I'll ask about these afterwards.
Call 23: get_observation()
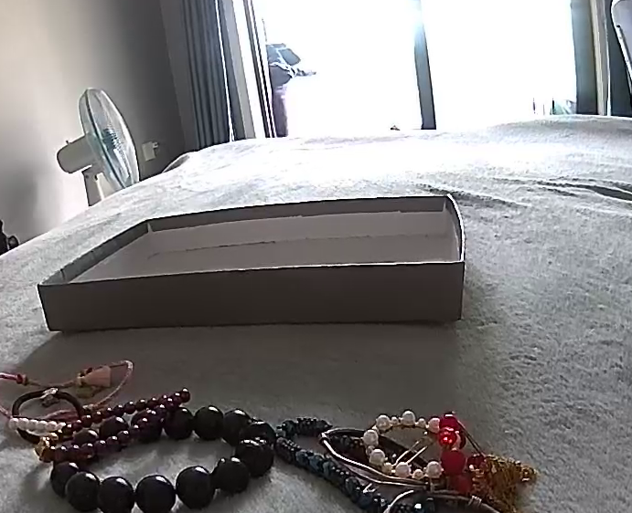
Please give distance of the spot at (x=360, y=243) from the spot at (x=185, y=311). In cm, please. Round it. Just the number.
19
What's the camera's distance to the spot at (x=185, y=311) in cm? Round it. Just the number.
35
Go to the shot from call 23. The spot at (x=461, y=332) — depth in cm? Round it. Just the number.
31
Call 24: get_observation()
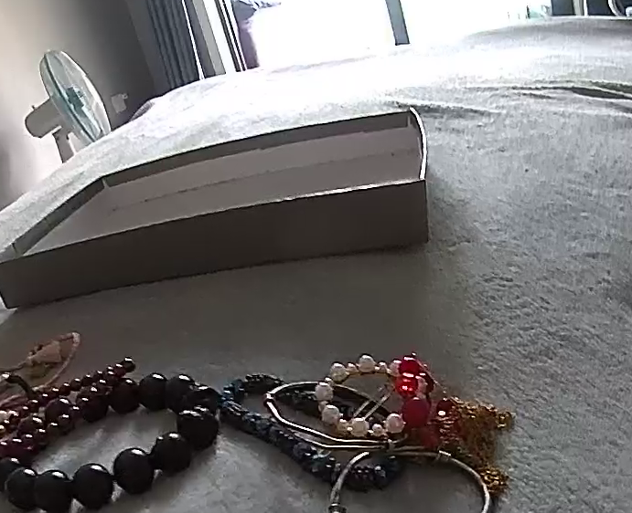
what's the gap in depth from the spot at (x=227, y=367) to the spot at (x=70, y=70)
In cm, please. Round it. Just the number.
157
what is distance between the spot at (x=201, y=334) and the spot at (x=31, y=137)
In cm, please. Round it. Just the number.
202
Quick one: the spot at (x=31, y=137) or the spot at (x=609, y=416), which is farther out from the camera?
spot at (x=31, y=137)
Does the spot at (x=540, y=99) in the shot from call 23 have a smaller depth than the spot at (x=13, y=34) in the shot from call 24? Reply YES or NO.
NO
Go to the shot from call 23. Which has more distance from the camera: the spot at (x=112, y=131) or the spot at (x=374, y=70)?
spot at (x=374, y=70)
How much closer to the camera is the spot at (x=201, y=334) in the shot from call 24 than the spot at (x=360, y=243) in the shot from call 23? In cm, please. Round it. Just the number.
23
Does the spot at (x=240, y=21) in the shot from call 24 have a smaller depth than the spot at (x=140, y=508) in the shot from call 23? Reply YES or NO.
NO
